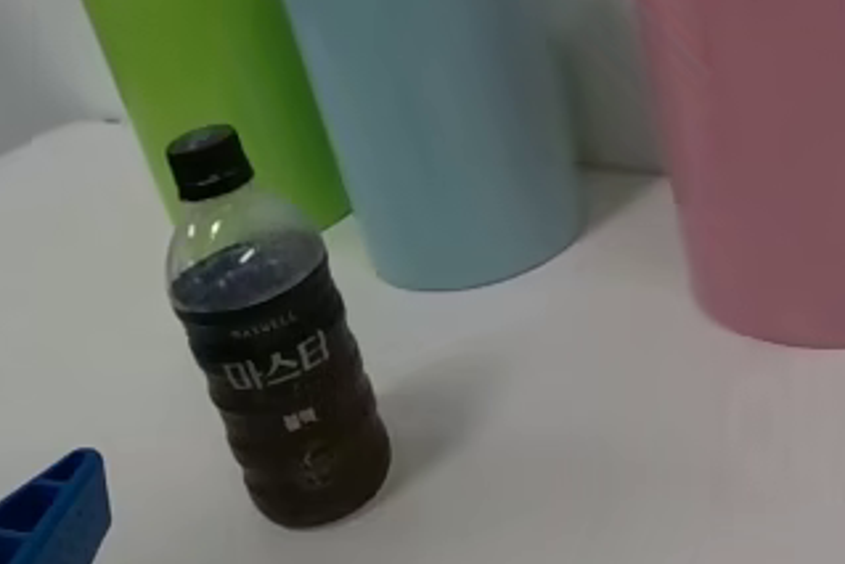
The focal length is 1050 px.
I'm curious how wide the bottle near (258, 300) is. (in centimeters) Use a full sentence.
A gripper closing on the bottle near (258, 300) needs an opening of about 6.3cm.

The bottle near (258, 300) is how far from the camera, in centimeters? Use a full sentence.
The estimated depth of the bottle near (258, 300) from the camera is 41.9cm.

How long do you think the bottle near (258, 300) is, in centimeters? Use a full sentence.
The true length of the bottle near (258, 300), not its pixel size, is 18.2cm.

Please tell me the depth of the pink bin near (809, 46) as seen from the camera. (in centimeters) Use a full sentence.
The pink bin near (809, 46) sits 44.0cm from the camera.

